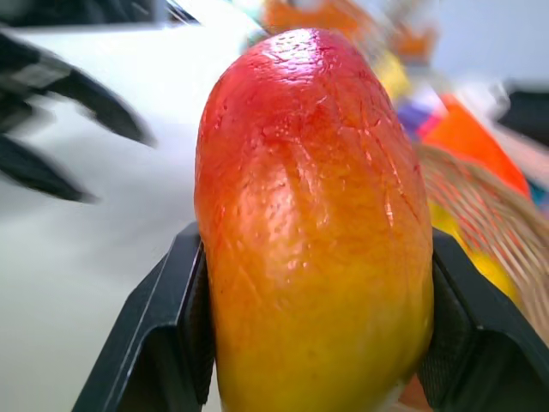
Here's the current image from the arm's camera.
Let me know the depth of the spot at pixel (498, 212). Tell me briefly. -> Depth: 246 mm.
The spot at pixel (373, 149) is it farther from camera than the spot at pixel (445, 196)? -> no
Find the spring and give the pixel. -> I'd need a view that shows the spring, and this one doesn't.
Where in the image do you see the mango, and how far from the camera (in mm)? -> (313, 232), 57 mm
